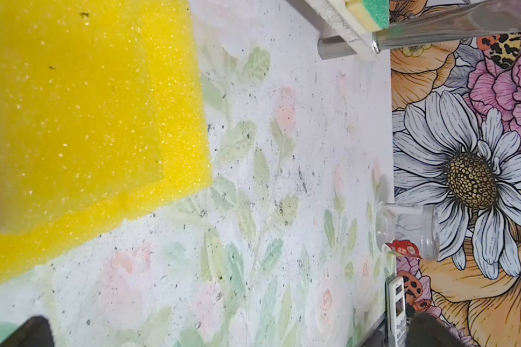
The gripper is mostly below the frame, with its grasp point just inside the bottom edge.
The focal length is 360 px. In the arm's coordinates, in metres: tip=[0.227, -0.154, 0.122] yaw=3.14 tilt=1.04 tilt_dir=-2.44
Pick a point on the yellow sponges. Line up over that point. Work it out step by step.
Yellow sponges: at (41, 72)
Where the gripper would land: (24, 275)
Gap right in the image ≈ -0.019 m, after correcting for the viewing angle (in raw pixels, the point is right of the landing spot)
Gap up in the image ≈ 0.074 m
Image right, in the arm's axes = (cos(yaw), sin(yaw)) = (cos(3.14), sin(3.14)) = (-1.000, 0.002)
Image up, in the arm's axes = (-sin(yaw), cos(yaw)) = (-0.002, -1.000)
Move = gap right · image right + gap up · image up = -0.019 · (-1.000, 0.002) + 0.074 · (-0.002, -1.000) = (0.019, -0.074) m
New position = tip + move = (0.227, -0.154) + (0.019, -0.074) = (0.246, -0.228) m
Length of the move = √(0.019² + (-0.074)²) = 0.076 m
Lined up before moving (within 0.02 m)? 0.076 ≥ 0.02, so no
